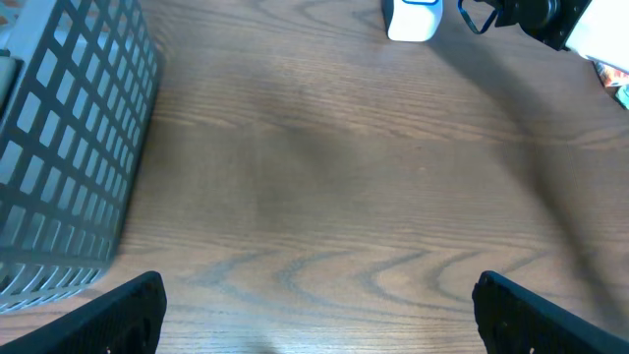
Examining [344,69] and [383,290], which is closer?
[383,290]

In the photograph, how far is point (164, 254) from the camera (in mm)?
412

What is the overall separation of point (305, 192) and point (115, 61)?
10.81 inches

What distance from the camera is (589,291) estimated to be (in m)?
0.474

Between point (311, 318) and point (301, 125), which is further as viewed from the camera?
point (301, 125)

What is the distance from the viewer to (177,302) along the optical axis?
15.59 inches

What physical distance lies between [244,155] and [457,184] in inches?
13.14

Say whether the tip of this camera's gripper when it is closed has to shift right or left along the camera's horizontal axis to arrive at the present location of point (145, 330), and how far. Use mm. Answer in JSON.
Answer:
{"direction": "left", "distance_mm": 45}

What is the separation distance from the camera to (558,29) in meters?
0.308

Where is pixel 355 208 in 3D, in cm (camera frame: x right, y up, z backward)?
(5.6, -4.7, -46.8)

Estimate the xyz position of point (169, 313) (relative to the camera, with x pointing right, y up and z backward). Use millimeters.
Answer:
(-181, -168, -391)

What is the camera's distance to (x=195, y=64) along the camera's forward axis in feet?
1.683

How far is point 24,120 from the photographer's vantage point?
8.18 inches

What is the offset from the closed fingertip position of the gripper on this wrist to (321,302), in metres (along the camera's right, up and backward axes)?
(0.008, -0.131, -0.323)

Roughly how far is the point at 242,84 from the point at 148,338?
473 millimetres

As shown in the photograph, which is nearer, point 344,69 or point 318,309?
point 318,309

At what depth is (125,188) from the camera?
0.389 m

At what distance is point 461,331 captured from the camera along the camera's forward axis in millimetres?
430

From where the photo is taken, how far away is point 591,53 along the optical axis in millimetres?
295

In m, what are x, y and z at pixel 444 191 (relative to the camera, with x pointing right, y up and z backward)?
(0.200, -0.022, -0.497)

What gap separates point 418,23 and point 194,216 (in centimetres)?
48.4

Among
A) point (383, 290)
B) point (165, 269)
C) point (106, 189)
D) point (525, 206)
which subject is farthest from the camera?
point (525, 206)

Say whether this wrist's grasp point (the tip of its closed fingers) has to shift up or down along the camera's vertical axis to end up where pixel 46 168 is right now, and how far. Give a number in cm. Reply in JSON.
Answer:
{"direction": "up", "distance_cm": 4.0}

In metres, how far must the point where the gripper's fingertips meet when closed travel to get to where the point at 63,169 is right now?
0.262

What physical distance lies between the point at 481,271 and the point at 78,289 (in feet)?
1.683

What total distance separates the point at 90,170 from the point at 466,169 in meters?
0.504

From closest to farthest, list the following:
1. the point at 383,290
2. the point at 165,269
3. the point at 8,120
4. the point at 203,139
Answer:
the point at 8,120 < the point at 165,269 < the point at 383,290 < the point at 203,139
